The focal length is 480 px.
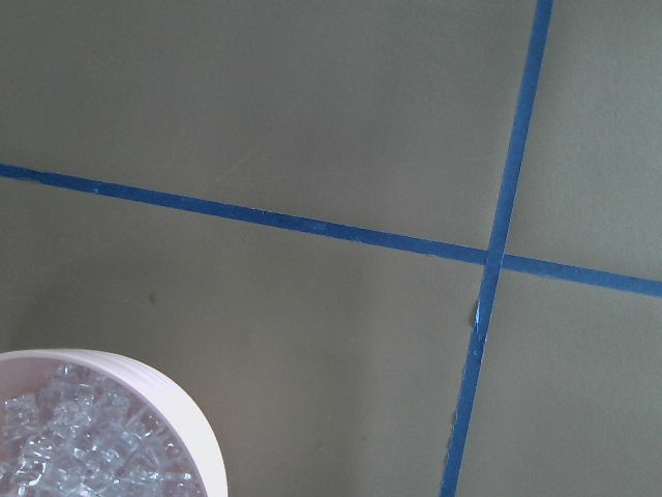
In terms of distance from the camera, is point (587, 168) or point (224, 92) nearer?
point (587, 168)

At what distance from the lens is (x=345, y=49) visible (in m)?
0.332

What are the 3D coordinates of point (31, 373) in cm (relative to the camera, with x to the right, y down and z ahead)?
(-19.7, 8.3, 31.3)

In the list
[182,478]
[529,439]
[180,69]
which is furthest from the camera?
[180,69]

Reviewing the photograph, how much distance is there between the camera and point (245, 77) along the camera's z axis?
13.41 inches

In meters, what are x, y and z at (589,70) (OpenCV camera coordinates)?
(0.169, -0.116, 0.315)

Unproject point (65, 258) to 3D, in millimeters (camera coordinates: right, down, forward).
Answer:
(-200, 9, 359)

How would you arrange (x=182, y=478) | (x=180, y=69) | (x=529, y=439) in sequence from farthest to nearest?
(x=180, y=69), (x=529, y=439), (x=182, y=478)

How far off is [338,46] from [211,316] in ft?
0.694

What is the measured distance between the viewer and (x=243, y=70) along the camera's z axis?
0.341 meters

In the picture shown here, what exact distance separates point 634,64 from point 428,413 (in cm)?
26.9

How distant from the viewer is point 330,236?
336 mm

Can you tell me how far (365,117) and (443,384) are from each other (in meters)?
0.192

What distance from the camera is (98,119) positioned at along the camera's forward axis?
0.354m

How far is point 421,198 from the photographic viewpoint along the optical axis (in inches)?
12.94

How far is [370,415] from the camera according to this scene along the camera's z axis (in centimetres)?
33.5

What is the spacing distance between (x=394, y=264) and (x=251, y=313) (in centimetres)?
10.8

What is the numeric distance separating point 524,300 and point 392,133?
0.476ft

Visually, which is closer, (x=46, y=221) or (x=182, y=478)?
(x=182, y=478)

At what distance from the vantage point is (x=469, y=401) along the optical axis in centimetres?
32.8

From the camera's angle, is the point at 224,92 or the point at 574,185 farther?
the point at 224,92

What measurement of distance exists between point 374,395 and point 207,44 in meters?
0.277

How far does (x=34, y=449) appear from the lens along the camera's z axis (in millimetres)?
316
